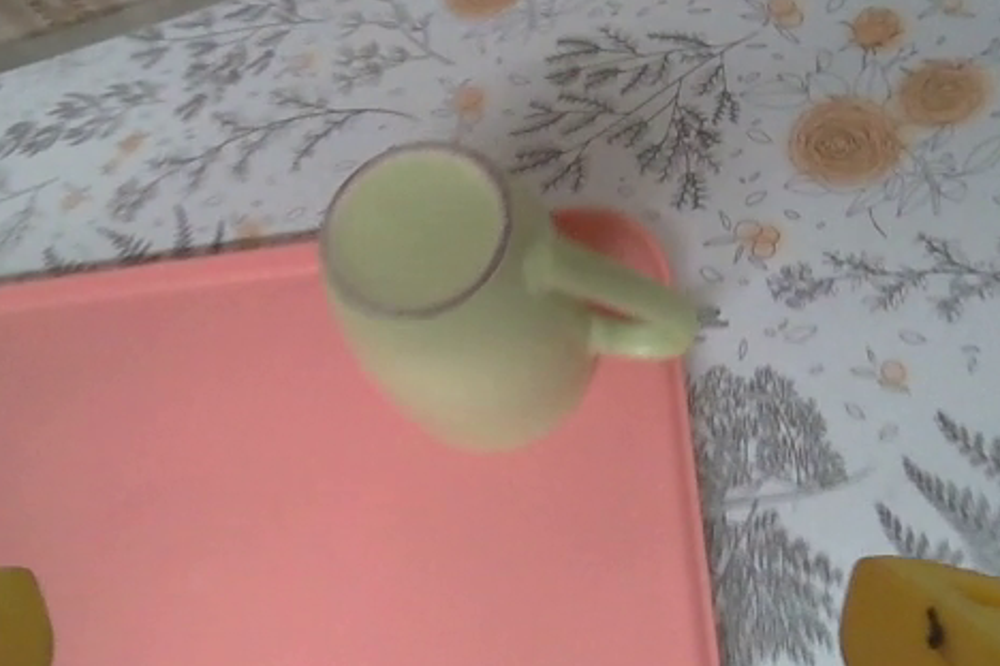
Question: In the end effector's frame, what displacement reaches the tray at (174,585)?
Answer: 10.1 cm to the left / 17.1 cm down / 17.4 cm forward

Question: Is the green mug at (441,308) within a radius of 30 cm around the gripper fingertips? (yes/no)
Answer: yes

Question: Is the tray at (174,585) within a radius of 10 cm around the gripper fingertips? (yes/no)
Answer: no

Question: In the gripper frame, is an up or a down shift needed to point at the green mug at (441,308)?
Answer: down

